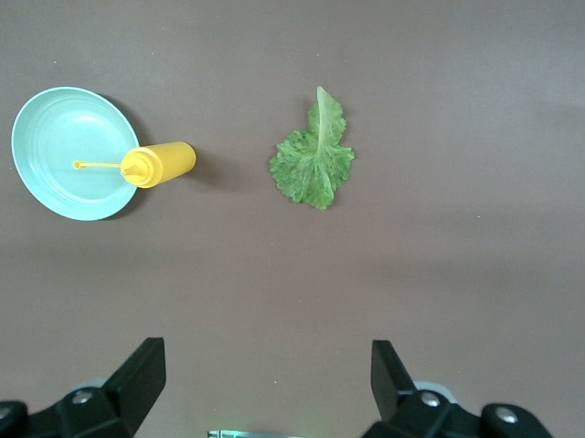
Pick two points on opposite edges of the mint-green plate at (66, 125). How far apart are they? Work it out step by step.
Physical size ≈ 19.8 cm
Edges: (71, 218), (77, 87)
Size in pixels = √((77 - 71)² + (218 - 87)²) = 131 px
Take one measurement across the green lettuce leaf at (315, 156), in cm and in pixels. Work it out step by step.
Physical size ≈ 14.2 cm
Edges: (288, 197), (343, 118)
Size in pixels = √((343 - 288)² + (197 - 118)²) = 96 px
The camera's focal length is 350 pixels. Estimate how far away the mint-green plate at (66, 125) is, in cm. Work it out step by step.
Distance from the camera = focal length × physical size / size in pixels = 350 × 19.8 / 131 = 52.9 cm
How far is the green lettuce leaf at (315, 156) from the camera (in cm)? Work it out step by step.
Distance from the camera = focal length × physical size / size in pixels = 350 × 14.2 / 96 = 51.8 cm
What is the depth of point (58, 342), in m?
0.64
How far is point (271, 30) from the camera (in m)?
0.49
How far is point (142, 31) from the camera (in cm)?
50.0
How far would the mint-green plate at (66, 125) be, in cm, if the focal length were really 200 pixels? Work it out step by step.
Distance from the camera = focal length × physical size / size in pixels = 200 × 19.8 / 131 = 30.2 cm
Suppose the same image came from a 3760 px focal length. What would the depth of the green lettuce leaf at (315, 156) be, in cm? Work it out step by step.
Distance from the camera = focal length × physical size / size in pixels = 3760 × 14.2 / 96 = 556.2 cm
